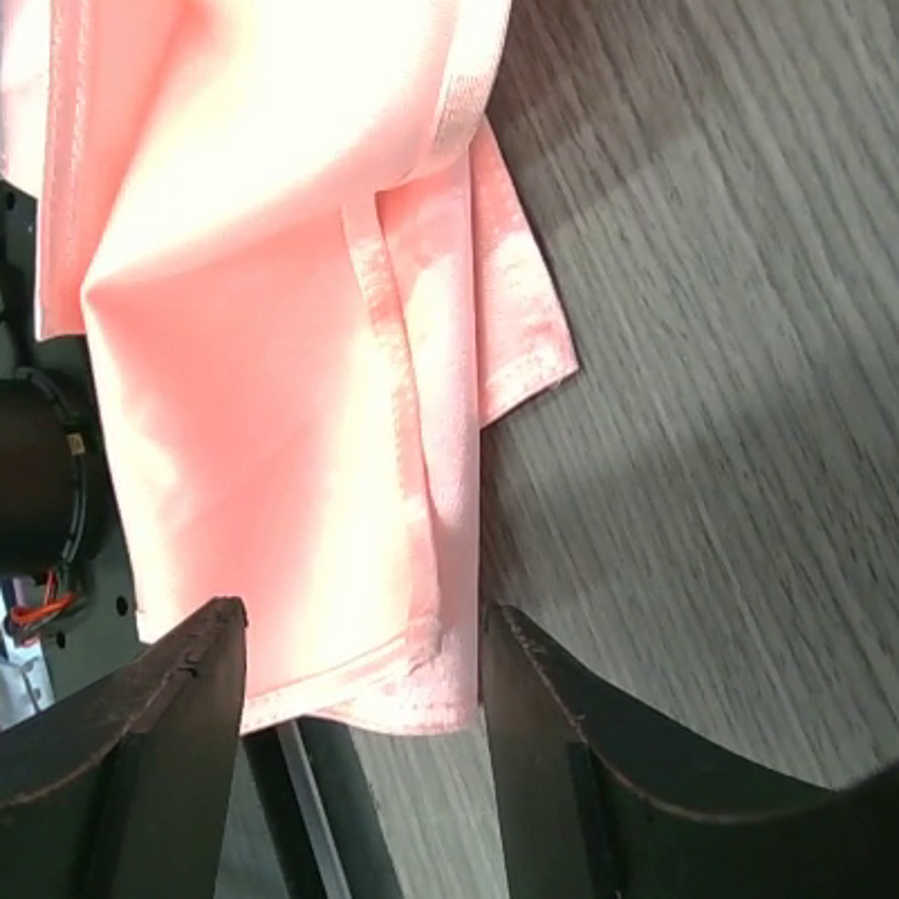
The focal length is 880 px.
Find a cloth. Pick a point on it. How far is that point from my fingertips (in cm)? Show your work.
Where the fingertips would meet: pixel (359, 623), depth ≈ 14.9 cm
Cloth: pixel (290, 254), depth ≈ 18.2 cm
Ahead = object depth − fingertip depth = 18.2 − 14.9 = 3.3 cm
Right of the fingertips ≈ -1.5 cm
Down from the fingertips ≈ -7.2 cm
Straight-line distance = √(ahead² + right² + down²) = √(3.3² + (-1.5)² + (-7.2)²) = 8.1 cm
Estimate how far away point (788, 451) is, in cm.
14.4
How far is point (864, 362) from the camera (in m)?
0.135
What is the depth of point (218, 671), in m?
0.121
